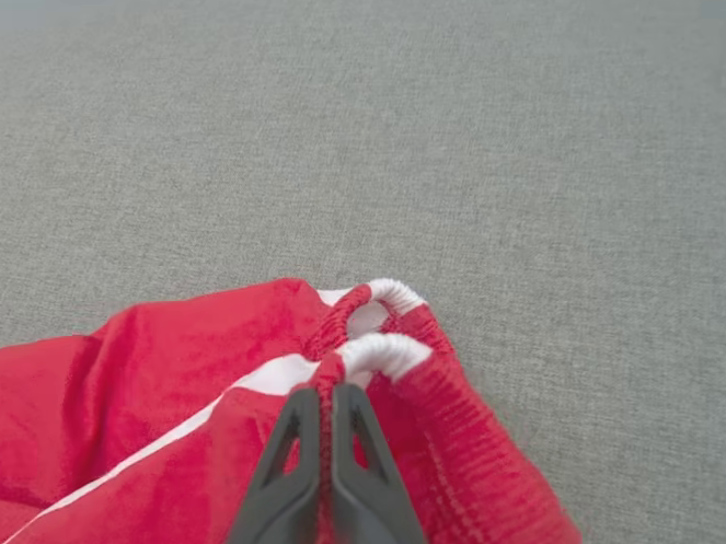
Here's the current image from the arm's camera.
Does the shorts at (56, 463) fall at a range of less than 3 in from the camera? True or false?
False
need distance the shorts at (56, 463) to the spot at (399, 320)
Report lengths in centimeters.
Somewhere around 13.4 cm.
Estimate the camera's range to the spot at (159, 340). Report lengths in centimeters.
20.2 cm, roughly.
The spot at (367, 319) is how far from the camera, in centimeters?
16.8 cm, roughly.
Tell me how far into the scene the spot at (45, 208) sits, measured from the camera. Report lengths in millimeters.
The camera is 273 mm from the spot at (45, 208).
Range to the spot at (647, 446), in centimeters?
The camera is 16.4 cm from the spot at (647, 446).
